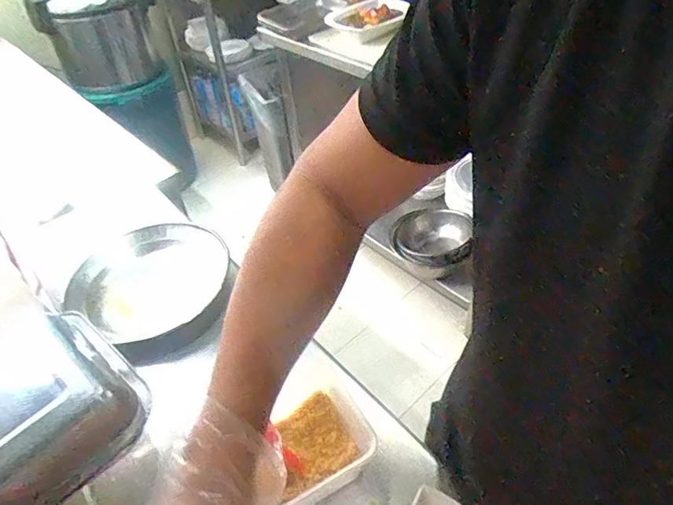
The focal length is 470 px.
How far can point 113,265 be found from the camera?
684mm

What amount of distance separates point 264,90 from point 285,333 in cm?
149.0

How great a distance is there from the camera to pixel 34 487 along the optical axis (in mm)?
359

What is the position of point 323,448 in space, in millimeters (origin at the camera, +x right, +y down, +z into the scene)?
(-13, 202, 488)

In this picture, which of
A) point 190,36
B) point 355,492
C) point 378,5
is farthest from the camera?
point 190,36

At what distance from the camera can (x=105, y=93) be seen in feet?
5.43

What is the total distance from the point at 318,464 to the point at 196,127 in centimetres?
190.1

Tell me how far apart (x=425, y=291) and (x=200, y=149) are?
1.22m

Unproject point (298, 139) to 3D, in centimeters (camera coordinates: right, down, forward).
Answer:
(-14.1, -41.8, 175.8)

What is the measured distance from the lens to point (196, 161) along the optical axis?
2.17 meters

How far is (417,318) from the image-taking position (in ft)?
5.24

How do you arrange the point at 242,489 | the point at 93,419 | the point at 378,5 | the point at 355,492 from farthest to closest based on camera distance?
the point at 378,5, the point at 355,492, the point at 93,419, the point at 242,489

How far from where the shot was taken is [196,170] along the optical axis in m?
2.16

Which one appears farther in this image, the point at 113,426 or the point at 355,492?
the point at 355,492

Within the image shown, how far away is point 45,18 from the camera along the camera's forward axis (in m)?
1.44

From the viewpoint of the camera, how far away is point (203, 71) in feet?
6.99

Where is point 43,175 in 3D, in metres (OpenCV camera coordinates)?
(-0.931, -0.246, 1.508)

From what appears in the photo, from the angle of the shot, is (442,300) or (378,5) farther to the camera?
(442,300)

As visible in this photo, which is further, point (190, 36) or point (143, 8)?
point (190, 36)

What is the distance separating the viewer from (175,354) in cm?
59.7

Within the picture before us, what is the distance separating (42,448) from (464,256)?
4.013ft

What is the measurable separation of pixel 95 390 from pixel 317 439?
221 millimetres

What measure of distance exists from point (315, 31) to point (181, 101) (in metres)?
1.04
